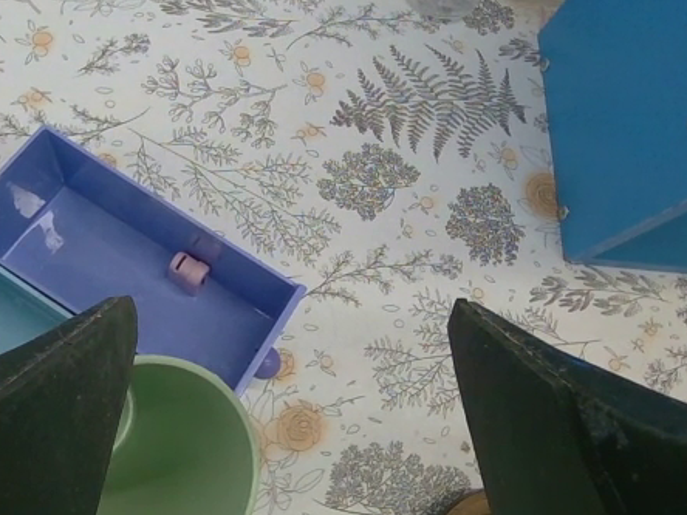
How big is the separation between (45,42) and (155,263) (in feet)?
0.593

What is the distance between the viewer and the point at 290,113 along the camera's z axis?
0.431 meters

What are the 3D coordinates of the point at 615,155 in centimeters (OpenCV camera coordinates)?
(17.5, -6.6, 40.3)

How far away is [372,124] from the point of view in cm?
44.5

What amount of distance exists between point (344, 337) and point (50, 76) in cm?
26.5

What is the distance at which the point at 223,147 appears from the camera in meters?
0.411

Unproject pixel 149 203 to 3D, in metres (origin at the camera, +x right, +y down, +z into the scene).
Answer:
(-0.107, -0.030, 0.327)

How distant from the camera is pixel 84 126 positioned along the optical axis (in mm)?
391

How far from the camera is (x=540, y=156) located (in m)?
0.472

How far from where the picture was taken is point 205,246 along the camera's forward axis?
0.340 m

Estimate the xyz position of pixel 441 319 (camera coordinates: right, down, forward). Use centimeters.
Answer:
(6.5, 4.1, 41.2)

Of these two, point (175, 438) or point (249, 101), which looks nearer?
point (175, 438)

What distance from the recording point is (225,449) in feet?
0.775

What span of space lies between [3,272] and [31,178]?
69mm

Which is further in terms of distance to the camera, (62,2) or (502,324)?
(62,2)

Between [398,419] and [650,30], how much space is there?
28.5 centimetres

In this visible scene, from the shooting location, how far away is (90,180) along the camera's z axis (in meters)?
0.340

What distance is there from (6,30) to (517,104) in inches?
14.97

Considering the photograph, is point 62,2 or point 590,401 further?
point 62,2

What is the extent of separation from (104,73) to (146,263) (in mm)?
144

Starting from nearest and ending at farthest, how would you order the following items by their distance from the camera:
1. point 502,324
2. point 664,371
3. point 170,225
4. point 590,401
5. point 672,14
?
point 590,401 → point 502,324 → point 170,225 → point 672,14 → point 664,371

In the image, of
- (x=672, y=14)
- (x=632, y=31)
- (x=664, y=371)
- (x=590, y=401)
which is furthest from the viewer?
(x=664, y=371)

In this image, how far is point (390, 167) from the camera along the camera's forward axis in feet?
1.434
